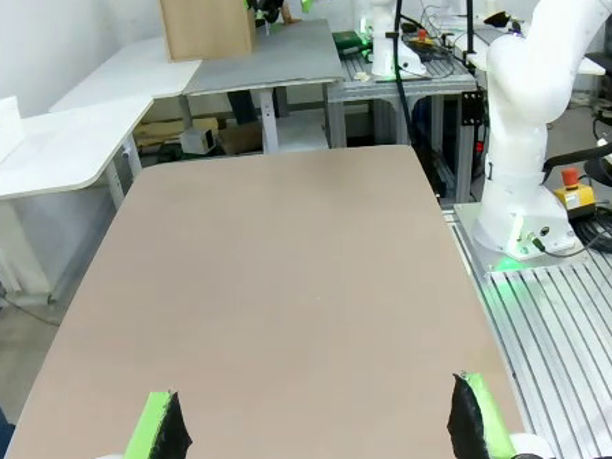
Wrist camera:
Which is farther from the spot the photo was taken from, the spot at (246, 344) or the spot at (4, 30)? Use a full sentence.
In terms of distance to the camera, between the spot at (246, 344) and the spot at (4, 30) the larger belongs to the spot at (4, 30).

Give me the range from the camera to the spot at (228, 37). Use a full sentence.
The image puts the spot at (228, 37) at a depth of 86 inches.

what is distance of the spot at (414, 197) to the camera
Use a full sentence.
The camera's distance to the spot at (414, 197) comes out to 35 inches.

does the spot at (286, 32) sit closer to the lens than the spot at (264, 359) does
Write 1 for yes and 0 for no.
0

